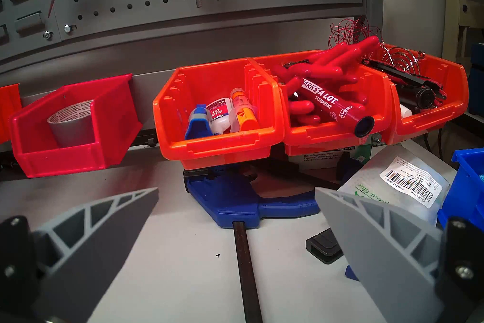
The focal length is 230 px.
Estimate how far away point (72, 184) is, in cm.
36.5
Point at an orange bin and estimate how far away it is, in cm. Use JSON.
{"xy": [222, 78], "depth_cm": 32.1}
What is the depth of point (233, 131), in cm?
24.0
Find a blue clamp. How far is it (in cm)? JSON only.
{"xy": [224, 192], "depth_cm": 27.8}
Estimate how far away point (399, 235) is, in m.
0.07
